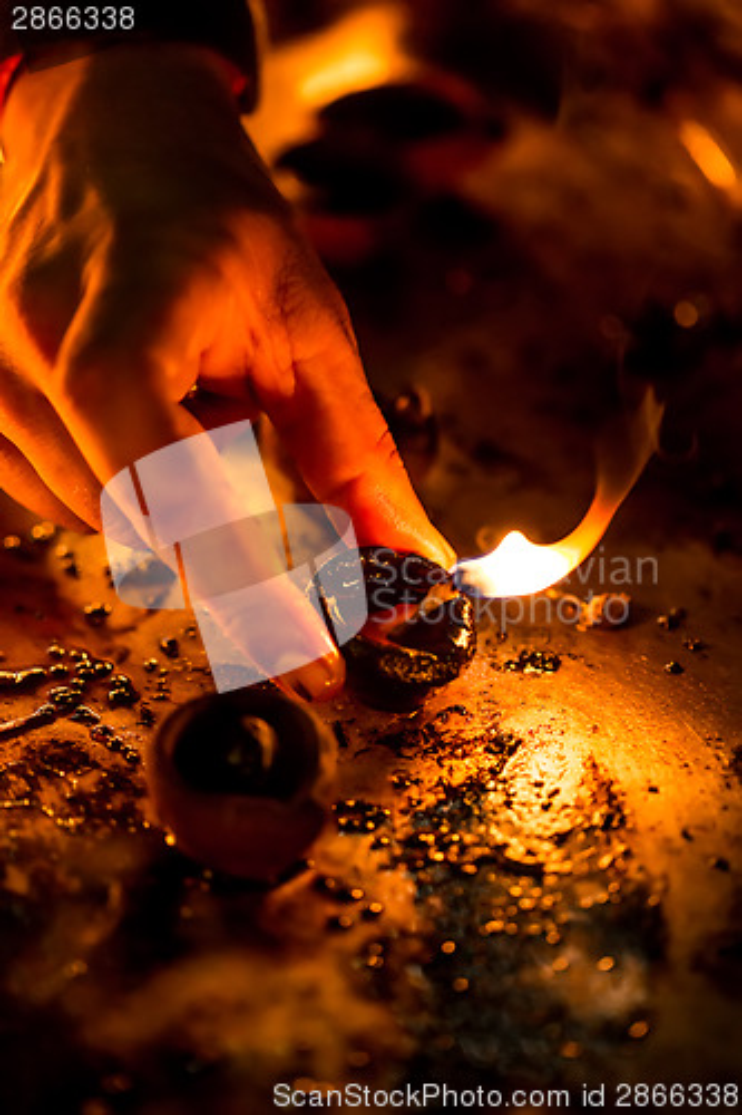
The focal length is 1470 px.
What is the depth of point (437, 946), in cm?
28.6
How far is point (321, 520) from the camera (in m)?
0.386
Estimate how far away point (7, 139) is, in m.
0.380
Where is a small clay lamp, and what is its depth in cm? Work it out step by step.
Pixel: (241, 781)
Edges: (199, 699), (290, 866)
Span in the image = sqrt((290 - 199)^2 + (866 - 699)^2) = 190 px
Real span ≈ 3.6 cm
Depth = focal length * real span / span in the image = 1470 * 3.6 / 190 = 27.9 cm
